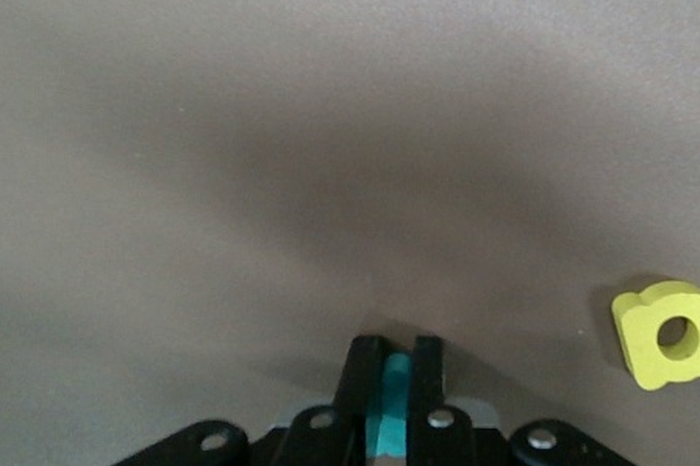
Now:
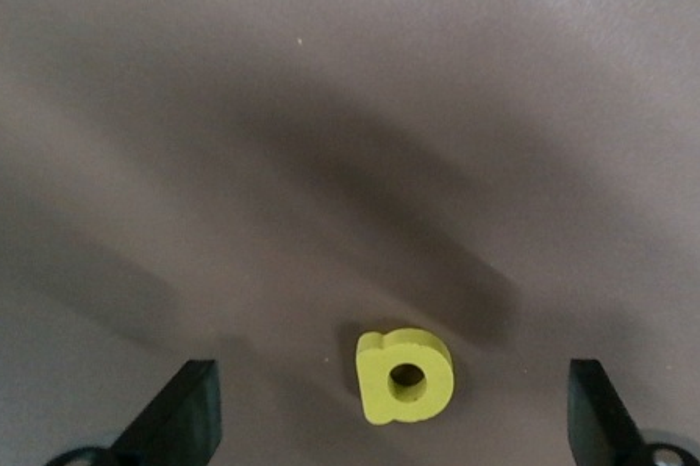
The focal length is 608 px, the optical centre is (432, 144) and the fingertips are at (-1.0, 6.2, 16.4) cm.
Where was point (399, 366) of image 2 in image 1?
[668, 321]
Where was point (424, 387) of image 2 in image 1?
[696, 339]
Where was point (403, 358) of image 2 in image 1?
[671, 312]
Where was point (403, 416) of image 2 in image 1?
[679, 376]
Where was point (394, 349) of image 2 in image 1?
[660, 303]
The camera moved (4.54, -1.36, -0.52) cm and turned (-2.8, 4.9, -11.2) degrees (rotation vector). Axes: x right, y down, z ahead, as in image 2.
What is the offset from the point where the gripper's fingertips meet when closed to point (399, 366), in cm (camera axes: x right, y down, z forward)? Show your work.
In image 1: (668, 321)
Lens distortion: small
With the camera's turn undone = (668, 321) rotated by (2.8, -4.9, 11.2) degrees = (573, 321)
Parallax in x = 573 - 399 = 174 px
Pixels from centre = 573 - 432 = 141 px
Depth = (focal length × move right - pixels from centre × move ahead) / parallax = (608 × 4.54 - 141 × (-0.52)) / 174 = (2760.32 - (-73.32)) / 174 = 2833.64 / 174 = 16.3 cm
Right of the camera = (x - centre x) × depth / focal length = (399 - 432) × 16.3 / 608 = -0.9 cm
Down from the camera = (y - centre y) × depth / focal length = (366 - 144) × 16.3 / 608 = 6.0 cm
Offset = (right, down, depth) - fingertips = (-0.9, 6.0, 16.3) - (-1.0, 6.2, 16.4) = (0.1, -0.2, -0.1) cm
Between the fingers? yes
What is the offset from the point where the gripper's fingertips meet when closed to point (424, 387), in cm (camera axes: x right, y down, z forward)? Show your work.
In image 1: (696, 339)
Lens distortion: small
With the camera's turn undone = (696, 339) rotated by (2.8, -4.9, 11.2) degrees = (595, 342)
Parallax in x = 595 - 424 = 171 px
Pixels from centre = 595 - 432 = 163 px
Depth = (focal length × move right - pixels from centre × move ahead) / parallax = (608 × 4.54 - 163 × (-0.52)) / 171 = (2760.32 - (-84.76)) / 171 = 2845.08 / 171 = 16.6 cm
Right of the camera = (x - centre x) × depth / focal length = (424 - 432) × 16.6 / 608 = -0.2 cm
Down from the camera = (y - centre y) × depth / focal length = (387 - 144) × 16.6 / 608 = 6.6 cm
Offset = (right, down, depth) - fingertips = (-0.2, 6.6, 16.6) - (-1.0, 6.2, 16.4) = (0.8, 0.4, 0.2) cm
Between the fingers? yes
